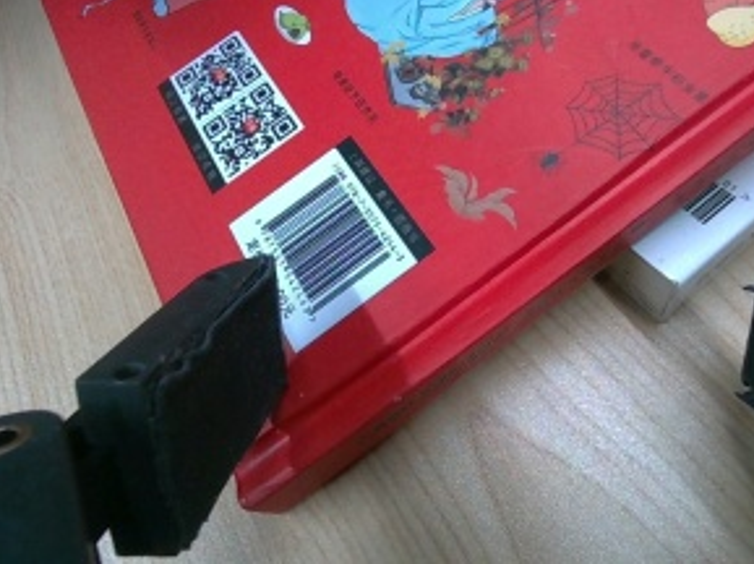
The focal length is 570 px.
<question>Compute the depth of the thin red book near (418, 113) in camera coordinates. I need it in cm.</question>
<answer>It's 10.2 cm away.</answer>
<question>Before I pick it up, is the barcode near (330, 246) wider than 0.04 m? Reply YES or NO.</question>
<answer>NO</answer>
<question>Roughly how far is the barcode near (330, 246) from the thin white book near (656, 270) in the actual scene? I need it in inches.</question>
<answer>2.4 in</answer>
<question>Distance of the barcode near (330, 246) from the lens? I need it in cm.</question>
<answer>About 9.5 cm.</answer>
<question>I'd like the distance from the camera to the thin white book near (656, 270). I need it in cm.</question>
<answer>It's about 10.7 cm away.</answer>
